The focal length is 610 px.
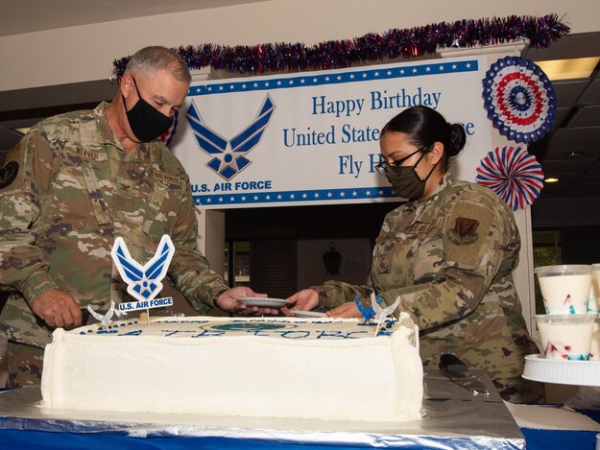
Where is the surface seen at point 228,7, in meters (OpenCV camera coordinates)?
(-0.44, -1.34, 3.75)

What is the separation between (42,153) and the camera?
1958 millimetres

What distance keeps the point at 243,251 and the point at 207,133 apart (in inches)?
329

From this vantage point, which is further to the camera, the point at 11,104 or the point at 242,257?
the point at 242,257

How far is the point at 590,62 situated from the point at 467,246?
391 centimetres

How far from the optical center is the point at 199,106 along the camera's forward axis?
139 inches

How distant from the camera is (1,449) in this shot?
99 centimetres

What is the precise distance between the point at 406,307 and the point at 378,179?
1.60 meters

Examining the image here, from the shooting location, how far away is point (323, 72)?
3.42 meters

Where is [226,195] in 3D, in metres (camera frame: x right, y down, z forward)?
(-0.42, -0.17, 3.44)

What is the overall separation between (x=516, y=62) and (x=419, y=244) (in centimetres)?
158

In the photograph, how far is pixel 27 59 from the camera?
4.08m

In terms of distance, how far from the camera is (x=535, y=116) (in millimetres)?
3098

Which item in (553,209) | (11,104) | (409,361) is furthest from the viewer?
(553,209)

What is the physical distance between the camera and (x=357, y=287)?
2246mm

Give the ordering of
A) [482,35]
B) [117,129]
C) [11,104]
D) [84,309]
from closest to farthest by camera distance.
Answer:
[84,309]
[117,129]
[482,35]
[11,104]

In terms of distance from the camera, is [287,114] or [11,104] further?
[11,104]

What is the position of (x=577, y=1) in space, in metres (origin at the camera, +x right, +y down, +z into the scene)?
(1.47, -1.19, 3.29)

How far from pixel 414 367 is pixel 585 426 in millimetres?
375

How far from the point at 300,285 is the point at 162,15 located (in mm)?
7335

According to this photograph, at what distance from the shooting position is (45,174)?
6.39 feet

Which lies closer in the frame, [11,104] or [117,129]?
[117,129]

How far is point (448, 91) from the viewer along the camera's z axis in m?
3.22
